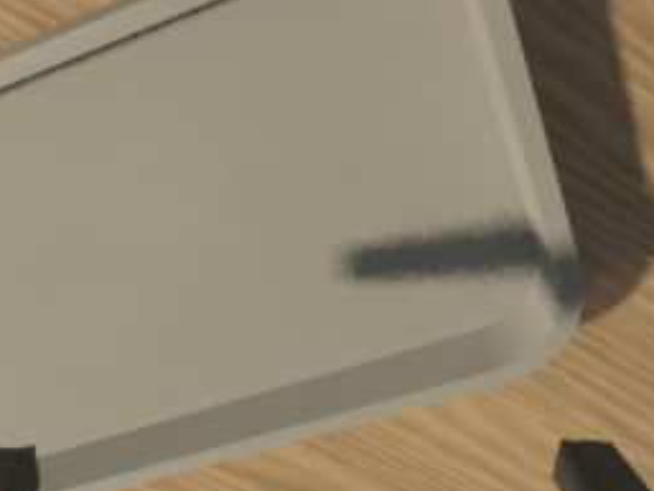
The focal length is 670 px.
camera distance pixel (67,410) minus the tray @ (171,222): 3 centimeters
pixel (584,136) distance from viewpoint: 14 centimeters
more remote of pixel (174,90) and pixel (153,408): pixel (153,408)
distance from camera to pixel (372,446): 18 centimeters
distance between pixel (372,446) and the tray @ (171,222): 8 centimeters
